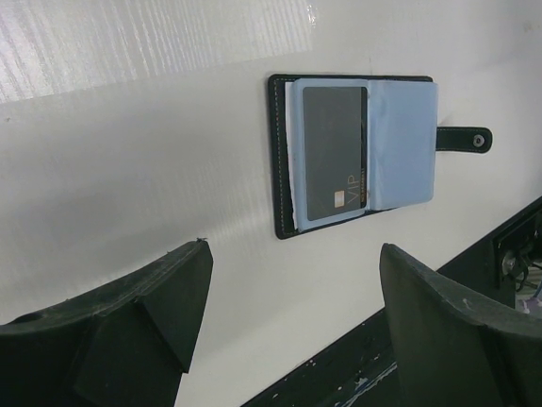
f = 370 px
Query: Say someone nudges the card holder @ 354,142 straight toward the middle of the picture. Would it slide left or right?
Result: left
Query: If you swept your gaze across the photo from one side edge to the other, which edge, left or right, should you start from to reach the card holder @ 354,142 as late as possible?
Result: left
